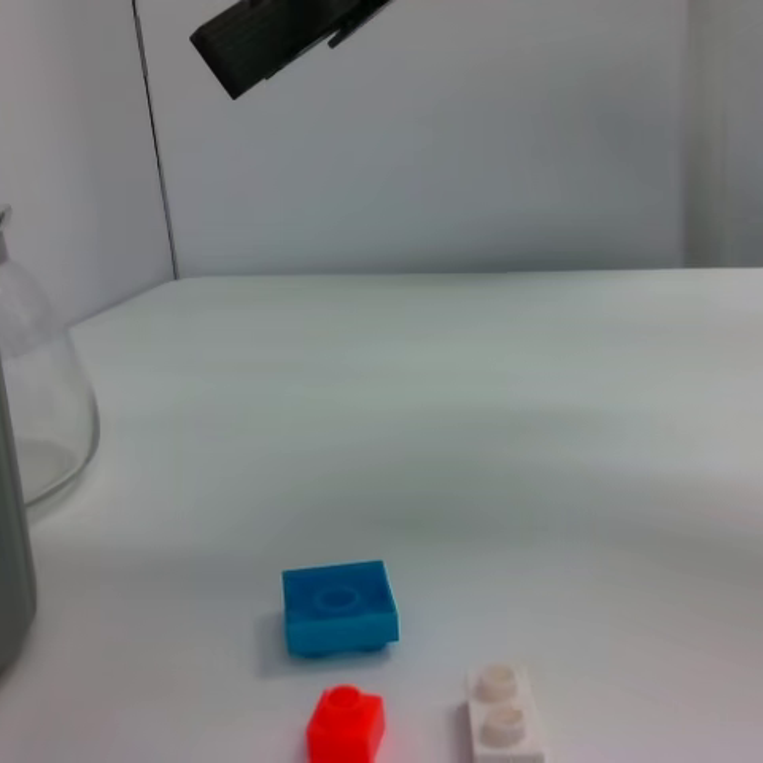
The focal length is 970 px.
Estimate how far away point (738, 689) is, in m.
0.24
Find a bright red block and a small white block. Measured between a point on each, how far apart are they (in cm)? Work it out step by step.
Bright red block: pixel (347, 722), depth ≈ 23.4 cm
Small white block: pixel (503, 708), depth ≈ 23.1 cm
Gap across the image ≈ 3.7 cm
Depth gap = 23.4 - 23.1 = 0.3 cm
Total distance = √(gap across the image² + depth gap²) = √(3.7² + 0.3²) = 3.7 cm
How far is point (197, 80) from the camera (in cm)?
75.6
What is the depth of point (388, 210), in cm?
74.5
